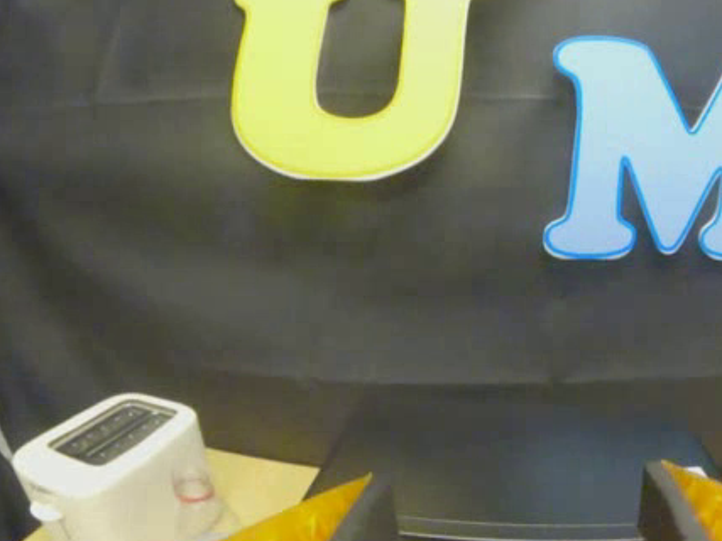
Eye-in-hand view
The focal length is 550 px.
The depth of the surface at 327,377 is 0.712 m.
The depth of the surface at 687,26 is 0.534 m.
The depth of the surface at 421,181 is 0.644 m.
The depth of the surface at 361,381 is 0.702 m.
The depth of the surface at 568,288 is 0.625 m.
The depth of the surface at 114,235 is 0.745 m.
